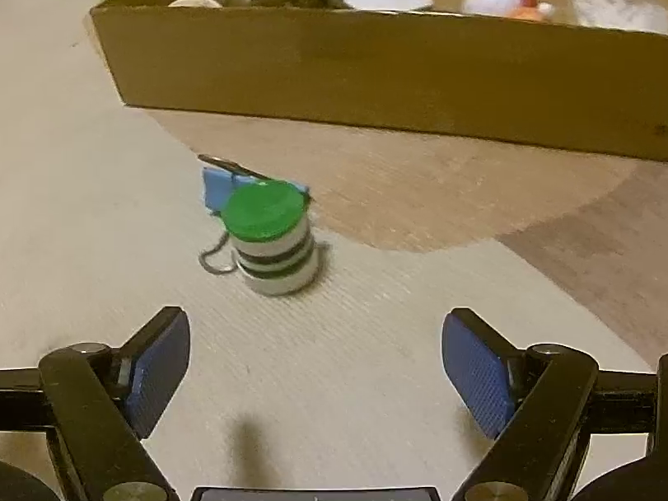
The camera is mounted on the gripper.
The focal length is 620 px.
I'm wondering whether the green lid is less wide than 7 cm. Yes or no?
Yes.
What's the depth of the green lid in this frame, in cm?
Around 22.4 cm.
